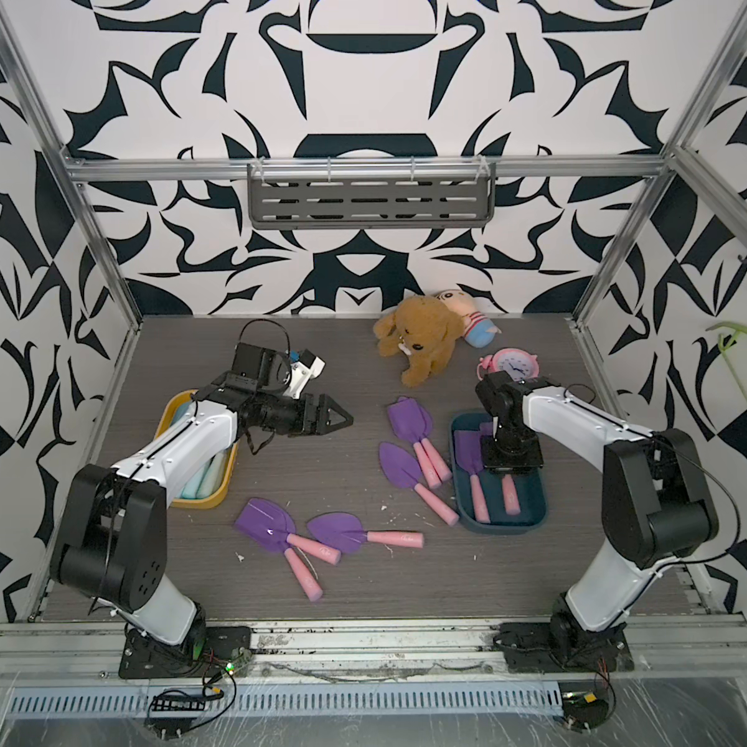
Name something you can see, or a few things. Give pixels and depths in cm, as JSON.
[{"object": "brown plush dog", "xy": [424, 331], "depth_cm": 97.0}, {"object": "small pig doll", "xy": [480, 331], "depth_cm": 111.9}]
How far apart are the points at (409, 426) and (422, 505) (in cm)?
17.6
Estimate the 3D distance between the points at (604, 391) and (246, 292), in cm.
91.2
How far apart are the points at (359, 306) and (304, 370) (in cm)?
48.4
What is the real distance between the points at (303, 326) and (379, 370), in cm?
25.6
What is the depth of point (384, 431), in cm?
101.6
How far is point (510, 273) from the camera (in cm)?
118.3
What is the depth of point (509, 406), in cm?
70.7
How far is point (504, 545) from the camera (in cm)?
87.0
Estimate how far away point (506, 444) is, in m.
0.786
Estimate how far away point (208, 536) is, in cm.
87.0
